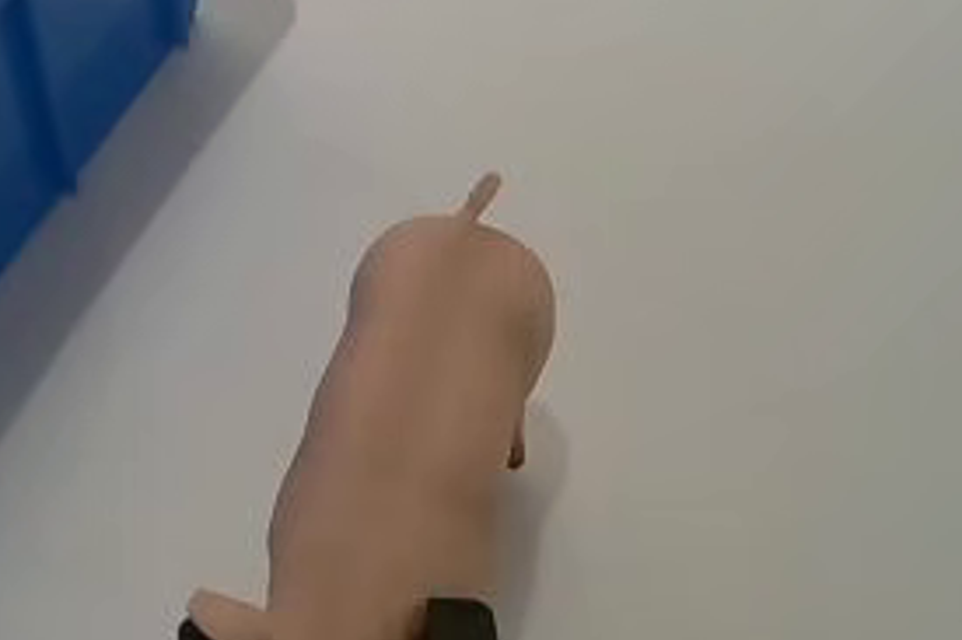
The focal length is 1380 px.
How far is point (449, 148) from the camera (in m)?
0.279
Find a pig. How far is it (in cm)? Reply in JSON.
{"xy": [383, 522], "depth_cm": 17.6}
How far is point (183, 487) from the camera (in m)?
0.232
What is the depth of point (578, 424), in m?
0.239
